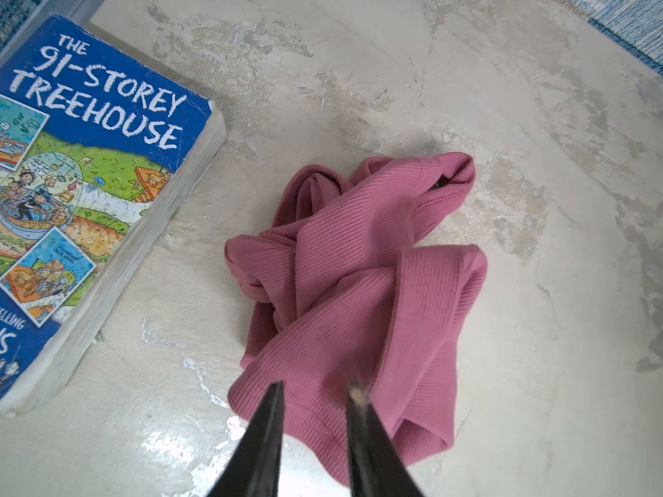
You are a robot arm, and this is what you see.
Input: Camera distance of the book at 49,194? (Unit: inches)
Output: 6.1 inches
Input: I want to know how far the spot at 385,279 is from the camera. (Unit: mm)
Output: 125 millimeters
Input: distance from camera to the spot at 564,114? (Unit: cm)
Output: 31.4 centimeters
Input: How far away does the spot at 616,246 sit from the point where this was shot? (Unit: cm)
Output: 30.7 centimeters
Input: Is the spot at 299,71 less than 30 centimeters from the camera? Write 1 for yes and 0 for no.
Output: 1
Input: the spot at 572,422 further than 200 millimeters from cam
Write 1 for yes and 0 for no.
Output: 1
